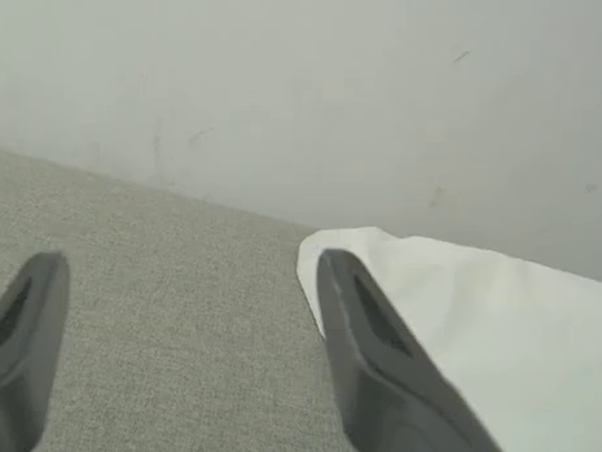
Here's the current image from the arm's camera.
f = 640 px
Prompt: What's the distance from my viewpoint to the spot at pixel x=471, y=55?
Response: 53.8 centimeters

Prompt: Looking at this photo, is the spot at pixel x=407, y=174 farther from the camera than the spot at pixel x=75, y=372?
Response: Yep

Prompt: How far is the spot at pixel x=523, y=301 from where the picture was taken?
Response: 37.5 centimeters

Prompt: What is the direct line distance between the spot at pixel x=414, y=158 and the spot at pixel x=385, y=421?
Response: 52.1 centimeters

